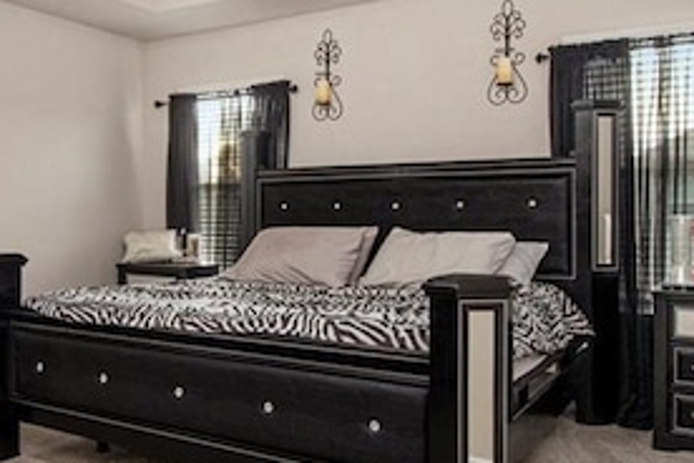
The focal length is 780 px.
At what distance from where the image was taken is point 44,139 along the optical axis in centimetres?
505

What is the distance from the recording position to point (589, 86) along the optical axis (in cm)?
458

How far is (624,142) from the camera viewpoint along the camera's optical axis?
14.6 feet

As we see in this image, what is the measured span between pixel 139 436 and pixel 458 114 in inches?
115

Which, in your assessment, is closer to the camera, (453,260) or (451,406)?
(451,406)

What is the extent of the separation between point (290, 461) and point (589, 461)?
65.0 inches

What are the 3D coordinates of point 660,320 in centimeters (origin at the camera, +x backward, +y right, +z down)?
(-394, 141, 42)

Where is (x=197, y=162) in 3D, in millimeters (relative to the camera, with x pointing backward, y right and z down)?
(-5695, -1124, -511)

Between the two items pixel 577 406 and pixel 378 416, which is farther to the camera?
pixel 577 406

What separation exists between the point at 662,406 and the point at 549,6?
7.48 feet

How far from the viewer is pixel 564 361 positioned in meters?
3.94

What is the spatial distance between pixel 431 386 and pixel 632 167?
2586 mm

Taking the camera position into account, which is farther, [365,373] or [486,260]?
[486,260]

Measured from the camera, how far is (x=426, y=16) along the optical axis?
5063mm

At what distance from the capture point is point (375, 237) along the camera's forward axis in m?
4.70

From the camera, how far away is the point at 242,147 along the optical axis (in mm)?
5307

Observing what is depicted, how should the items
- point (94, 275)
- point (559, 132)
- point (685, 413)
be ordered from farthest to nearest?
point (94, 275), point (559, 132), point (685, 413)

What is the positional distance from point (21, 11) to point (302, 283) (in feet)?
8.67

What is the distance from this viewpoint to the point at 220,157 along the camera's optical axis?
5625 mm

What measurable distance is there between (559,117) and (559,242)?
719 mm

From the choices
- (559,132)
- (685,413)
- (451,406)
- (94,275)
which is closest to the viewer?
(451,406)

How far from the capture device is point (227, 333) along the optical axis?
2.83m

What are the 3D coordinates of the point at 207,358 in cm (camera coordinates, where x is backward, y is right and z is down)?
(-281, -52, 47)
